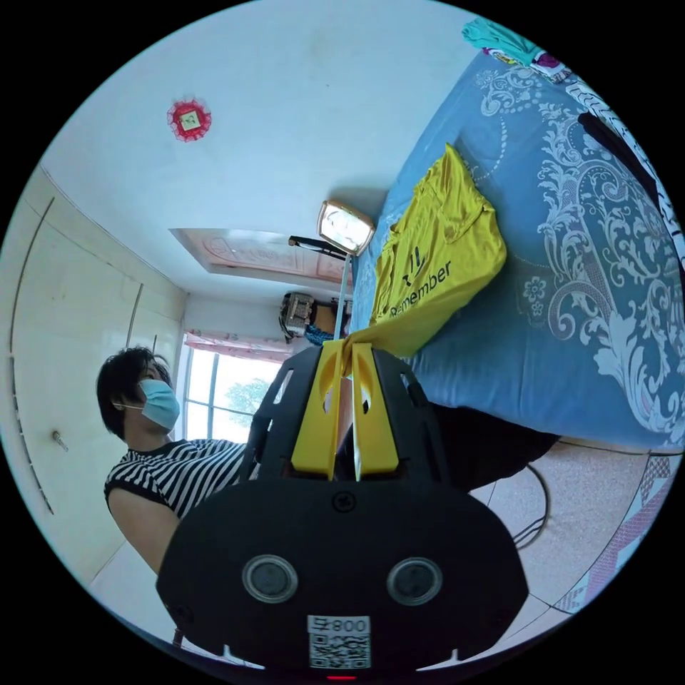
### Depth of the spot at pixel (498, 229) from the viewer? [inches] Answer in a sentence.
The spot at pixel (498, 229) appears at a camera distance of 11.1 in.

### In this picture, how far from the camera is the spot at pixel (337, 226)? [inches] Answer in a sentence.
The depth of the spot at pixel (337, 226) is 52.7 in.

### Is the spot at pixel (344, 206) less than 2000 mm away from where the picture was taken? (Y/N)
Y

